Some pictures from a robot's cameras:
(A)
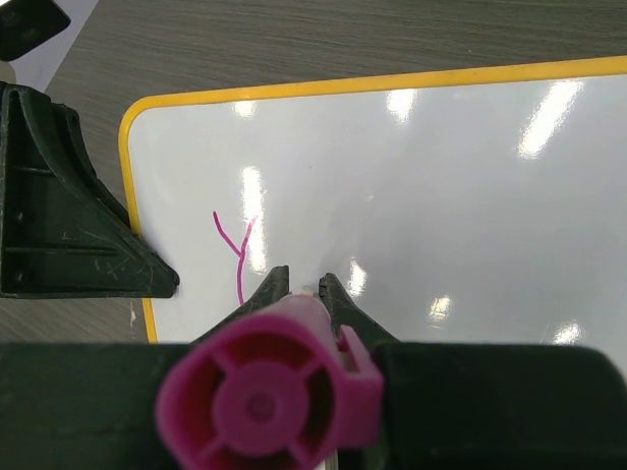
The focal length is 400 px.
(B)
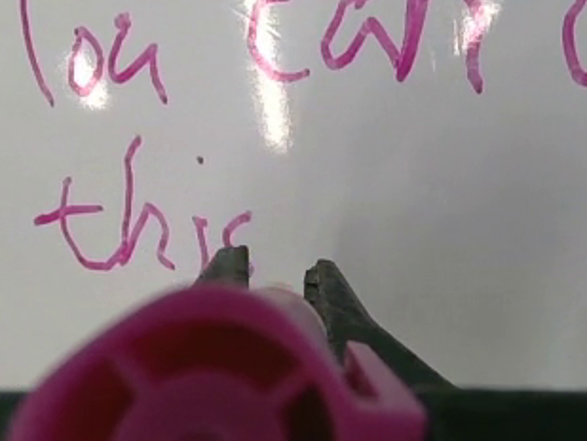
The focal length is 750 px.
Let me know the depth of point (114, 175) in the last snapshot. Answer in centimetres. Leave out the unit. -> 21.9
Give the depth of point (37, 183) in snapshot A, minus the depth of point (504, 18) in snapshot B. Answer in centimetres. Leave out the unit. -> 3.6
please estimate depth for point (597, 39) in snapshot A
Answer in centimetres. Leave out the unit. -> 30.8
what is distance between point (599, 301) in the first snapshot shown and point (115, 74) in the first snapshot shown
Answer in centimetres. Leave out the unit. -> 54.6
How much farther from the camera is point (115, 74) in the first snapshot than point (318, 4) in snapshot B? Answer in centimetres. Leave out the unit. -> 32.1
